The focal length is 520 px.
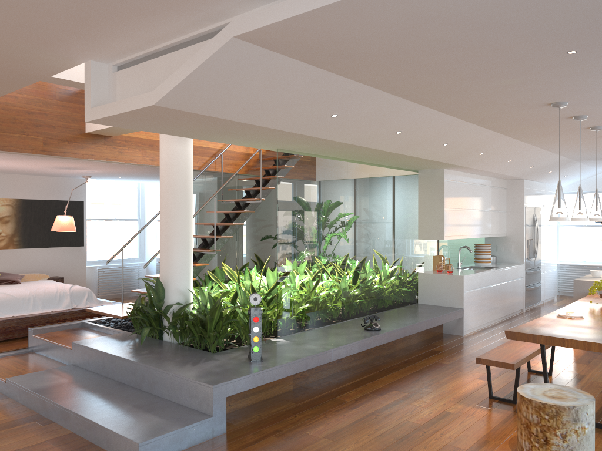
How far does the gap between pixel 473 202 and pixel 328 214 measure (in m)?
3.14

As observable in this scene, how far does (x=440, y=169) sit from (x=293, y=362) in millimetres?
3969

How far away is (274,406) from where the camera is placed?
14.2ft

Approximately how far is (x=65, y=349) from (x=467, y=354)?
4.34 m

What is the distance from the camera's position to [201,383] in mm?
3770

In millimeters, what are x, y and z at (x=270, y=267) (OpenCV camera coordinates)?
(-502, 698, 8652)

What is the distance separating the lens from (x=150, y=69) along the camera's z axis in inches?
139

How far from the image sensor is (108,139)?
20.7ft

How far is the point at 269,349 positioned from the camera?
473cm

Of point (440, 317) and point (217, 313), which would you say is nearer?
point (217, 313)

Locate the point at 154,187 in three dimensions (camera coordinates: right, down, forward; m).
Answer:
(-3.02, -0.80, 10.77)

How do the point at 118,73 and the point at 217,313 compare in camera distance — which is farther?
the point at 217,313

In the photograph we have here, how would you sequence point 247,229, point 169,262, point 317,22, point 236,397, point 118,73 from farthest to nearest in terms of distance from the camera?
1. point 247,229
2. point 169,262
3. point 236,397
4. point 118,73
5. point 317,22

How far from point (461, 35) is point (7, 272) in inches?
337

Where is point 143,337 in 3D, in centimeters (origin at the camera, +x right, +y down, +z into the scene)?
(-147, 105, 486)

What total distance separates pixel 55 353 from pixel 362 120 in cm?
381

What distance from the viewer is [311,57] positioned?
10.3 ft

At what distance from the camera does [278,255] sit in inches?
205

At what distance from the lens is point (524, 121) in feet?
16.8

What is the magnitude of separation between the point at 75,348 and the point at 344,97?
346 cm

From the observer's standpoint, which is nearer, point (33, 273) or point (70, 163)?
point (70, 163)

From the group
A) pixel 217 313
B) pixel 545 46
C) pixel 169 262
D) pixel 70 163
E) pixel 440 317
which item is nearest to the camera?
pixel 545 46

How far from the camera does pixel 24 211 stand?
29.5ft
